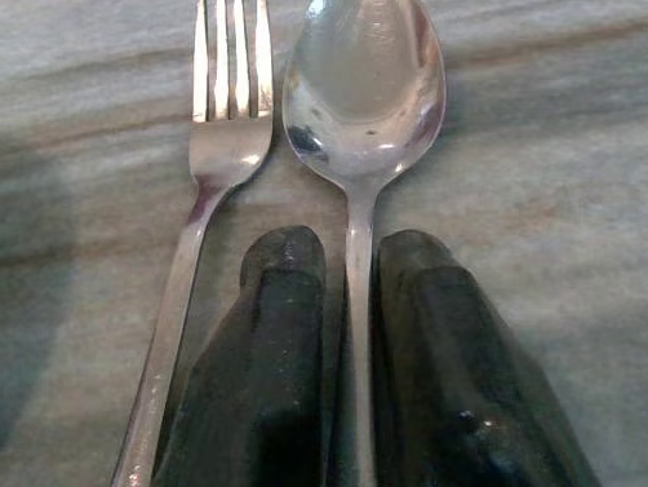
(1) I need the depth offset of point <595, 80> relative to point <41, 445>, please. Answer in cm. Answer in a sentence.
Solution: Point <595, 80> sits deeper in the scene than point <41, 445>, by 3.4 centimeters.
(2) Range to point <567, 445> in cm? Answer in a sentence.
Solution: From the lens, point <567, 445> is about 6.0 centimeters away.
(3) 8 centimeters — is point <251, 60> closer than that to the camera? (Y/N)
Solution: N
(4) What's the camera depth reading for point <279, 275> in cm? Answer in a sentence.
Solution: From the lens, point <279, 275> is about 8.0 centimeters away.
